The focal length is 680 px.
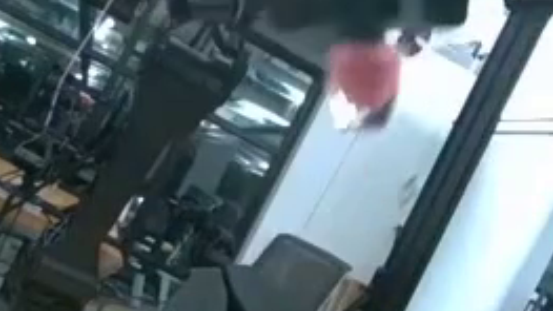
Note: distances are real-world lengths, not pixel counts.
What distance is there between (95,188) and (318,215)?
4.266 m

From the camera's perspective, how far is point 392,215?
198.21 inches

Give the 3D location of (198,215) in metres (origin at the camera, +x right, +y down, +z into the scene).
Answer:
(-0.313, 0.237, 2.667)

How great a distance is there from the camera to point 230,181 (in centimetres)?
477.7

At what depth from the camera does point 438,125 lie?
16.873 ft

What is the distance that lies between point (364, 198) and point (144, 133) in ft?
14.475

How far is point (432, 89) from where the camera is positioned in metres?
5.144

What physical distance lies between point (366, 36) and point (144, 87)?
1.302ft

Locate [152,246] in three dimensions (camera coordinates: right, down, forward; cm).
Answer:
(-51.9, 38.0, 277.4)

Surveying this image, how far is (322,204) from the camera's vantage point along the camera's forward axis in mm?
4905

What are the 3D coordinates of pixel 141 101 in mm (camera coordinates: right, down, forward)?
(-128, -50, 631)

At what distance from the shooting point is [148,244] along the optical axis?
277.4cm

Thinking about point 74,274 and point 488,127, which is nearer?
point 74,274

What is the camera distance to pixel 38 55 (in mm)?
4507

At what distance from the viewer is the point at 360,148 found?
4989 mm

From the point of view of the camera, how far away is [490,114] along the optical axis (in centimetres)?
86.4

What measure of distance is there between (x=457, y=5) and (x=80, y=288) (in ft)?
1.791

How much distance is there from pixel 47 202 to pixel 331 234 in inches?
120.45

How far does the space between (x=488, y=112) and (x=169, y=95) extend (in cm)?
42.1
